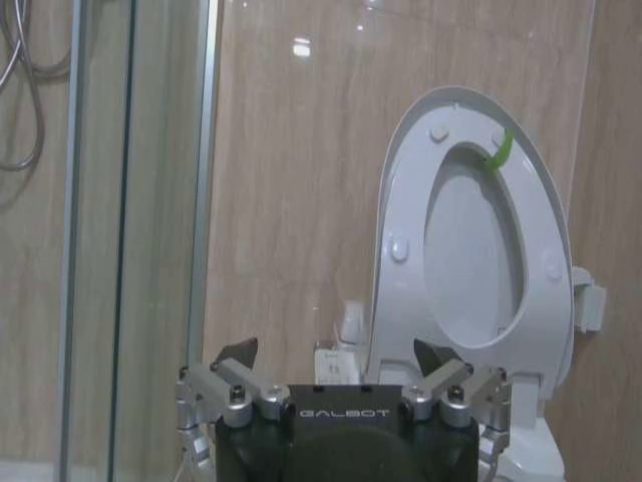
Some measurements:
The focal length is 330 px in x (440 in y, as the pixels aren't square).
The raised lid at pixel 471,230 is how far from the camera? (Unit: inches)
26.8 in
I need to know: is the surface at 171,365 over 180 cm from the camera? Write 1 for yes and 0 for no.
0
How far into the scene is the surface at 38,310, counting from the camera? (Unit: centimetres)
87.7 cm
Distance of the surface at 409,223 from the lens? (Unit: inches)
23.8 in
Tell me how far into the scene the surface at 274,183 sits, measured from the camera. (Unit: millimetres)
895 mm
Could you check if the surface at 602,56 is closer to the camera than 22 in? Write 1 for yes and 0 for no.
0
